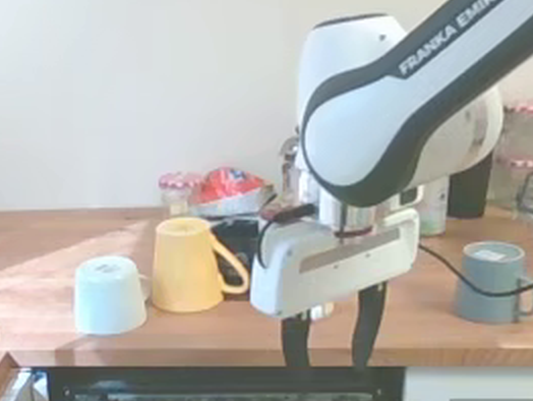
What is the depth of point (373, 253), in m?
0.790
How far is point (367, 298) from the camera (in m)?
0.823
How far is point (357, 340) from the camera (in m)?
0.851
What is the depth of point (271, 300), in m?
0.731
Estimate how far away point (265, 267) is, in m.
0.729
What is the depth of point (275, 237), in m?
0.728
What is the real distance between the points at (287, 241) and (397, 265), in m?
0.160
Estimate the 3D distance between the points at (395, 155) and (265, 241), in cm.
17.3
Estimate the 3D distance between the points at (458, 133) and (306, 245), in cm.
16.8
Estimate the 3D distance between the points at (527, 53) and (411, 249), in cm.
33.0
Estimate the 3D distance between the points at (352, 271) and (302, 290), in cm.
6.7
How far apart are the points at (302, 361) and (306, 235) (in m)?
0.131
